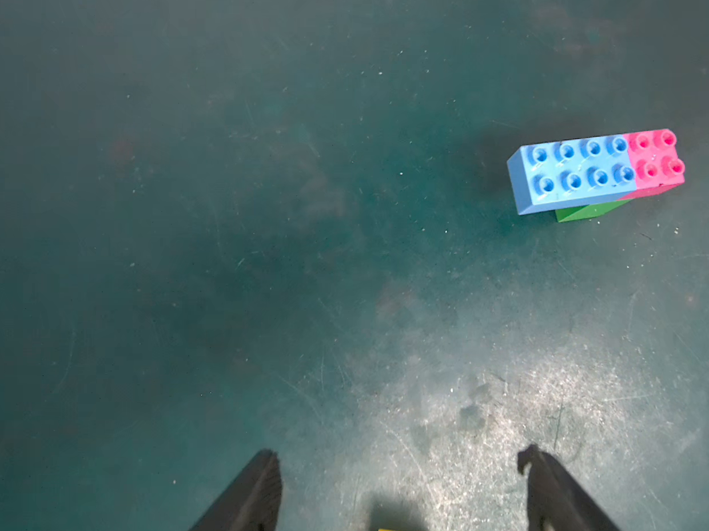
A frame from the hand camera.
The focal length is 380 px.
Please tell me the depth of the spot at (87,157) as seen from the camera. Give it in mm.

252 mm

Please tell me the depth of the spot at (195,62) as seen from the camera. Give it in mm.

264 mm

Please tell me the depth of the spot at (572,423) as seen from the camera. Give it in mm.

226 mm

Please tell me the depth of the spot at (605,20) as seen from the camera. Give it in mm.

274 mm

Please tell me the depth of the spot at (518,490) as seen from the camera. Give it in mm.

220 mm

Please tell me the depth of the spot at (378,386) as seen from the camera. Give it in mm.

230 mm

